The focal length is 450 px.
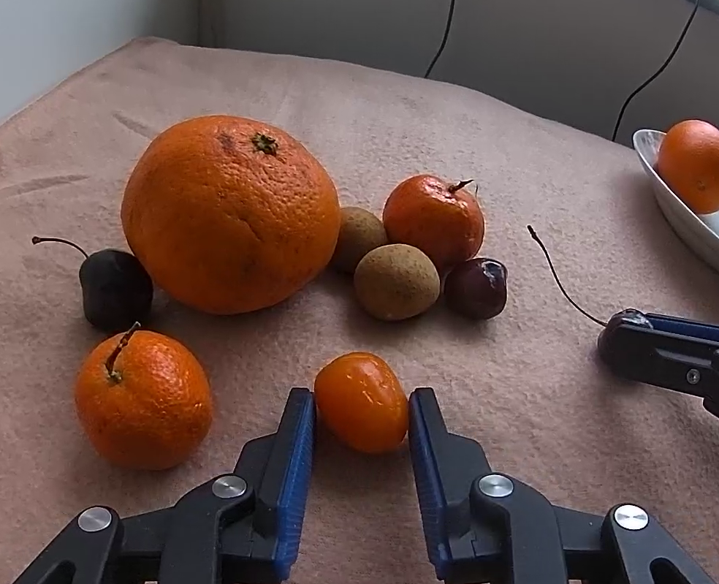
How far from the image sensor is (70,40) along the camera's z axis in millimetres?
230

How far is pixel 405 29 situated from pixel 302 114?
244 millimetres

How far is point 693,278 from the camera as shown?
21.6 cm

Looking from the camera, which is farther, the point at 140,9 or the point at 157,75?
the point at 140,9

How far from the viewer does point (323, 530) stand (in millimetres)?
104

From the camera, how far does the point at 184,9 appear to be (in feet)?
1.26

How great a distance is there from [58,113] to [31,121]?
0.02 m

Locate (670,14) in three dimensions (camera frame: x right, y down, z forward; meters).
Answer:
(0.348, -0.309, 0.340)

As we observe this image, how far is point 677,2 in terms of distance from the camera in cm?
32.8

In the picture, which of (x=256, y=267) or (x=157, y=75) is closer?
(x=256, y=267)

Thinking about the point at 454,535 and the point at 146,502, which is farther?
the point at 146,502

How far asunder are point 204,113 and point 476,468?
0.24m

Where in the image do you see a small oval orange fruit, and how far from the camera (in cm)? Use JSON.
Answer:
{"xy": [361, 400], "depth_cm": 11.1}

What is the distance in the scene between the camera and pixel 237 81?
272 mm

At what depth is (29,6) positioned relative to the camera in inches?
6.87

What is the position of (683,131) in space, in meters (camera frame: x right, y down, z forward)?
(0.225, -0.111, 0.239)

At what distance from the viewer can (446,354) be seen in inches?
5.95

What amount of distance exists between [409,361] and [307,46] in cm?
41.7
